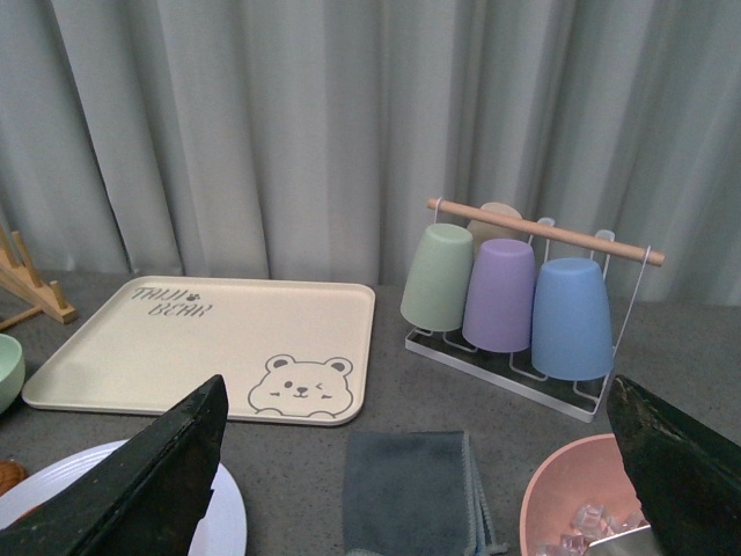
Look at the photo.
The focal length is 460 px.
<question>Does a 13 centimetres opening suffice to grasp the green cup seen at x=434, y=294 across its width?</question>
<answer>Yes.</answer>
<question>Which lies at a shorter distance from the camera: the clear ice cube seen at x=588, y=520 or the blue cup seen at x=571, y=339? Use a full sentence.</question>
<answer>Depth-wise, of the clear ice cube seen at x=588, y=520 and the blue cup seen at x=571, y=339, the nearer is the clear ice cube.</answer>
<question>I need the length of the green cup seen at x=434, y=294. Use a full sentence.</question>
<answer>Physically, the green cup seen at x=434, y=294 is about 12 centimetres in length.</answer>
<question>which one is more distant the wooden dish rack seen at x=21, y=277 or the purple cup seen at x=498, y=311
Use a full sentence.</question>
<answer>Of the wooden dish rack seen at x=21, y=277 and the purple cup seen at x=498, y=311, the more distant from the viewpoint is the wooden dish rack.</answer>
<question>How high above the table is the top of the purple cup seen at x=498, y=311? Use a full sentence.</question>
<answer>Measured up from the table, the highest point of the purple cup seen at x=498, y=311 is at 17 centimetres.</answer>
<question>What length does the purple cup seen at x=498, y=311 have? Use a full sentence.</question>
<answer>The real-world length of the purple cup seen at x=498, y=311 comes to approximately 12 centimetres.</answer>
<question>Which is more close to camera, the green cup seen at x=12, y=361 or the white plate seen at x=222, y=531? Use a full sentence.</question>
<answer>From the camera's viewpoint, the closer of the green cup seen at x=12, y=361 and the white plate seen at x=222, y=531 is the white plate.</answer>
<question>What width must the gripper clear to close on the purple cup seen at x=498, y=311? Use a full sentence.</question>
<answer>The breadth of the purple cup seen at x=498, y=311 is about 7 centimetres.</answer>
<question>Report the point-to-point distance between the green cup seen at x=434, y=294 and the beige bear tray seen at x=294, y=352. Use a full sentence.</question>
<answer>The real-world distance between the green cup seen at x=434, y=294 and the beige bear tray seen at x=294, y=352 is approximately 19 centimetres.</answer>
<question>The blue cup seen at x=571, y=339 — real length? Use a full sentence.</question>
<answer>The longest side of the blue cup seen at x=571, y=339 is approximately 12 centimetres.</answer>
